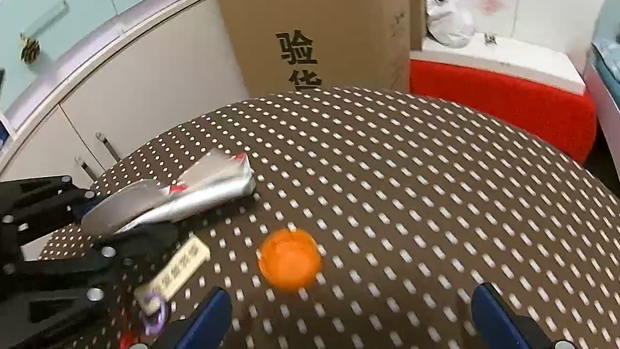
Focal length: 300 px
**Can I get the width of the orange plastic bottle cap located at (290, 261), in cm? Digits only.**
3.0

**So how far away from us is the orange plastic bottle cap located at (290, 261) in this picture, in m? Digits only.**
0.136

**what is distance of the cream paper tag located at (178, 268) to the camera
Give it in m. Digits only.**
0.152

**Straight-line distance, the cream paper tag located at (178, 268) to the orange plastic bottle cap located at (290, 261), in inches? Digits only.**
3.0

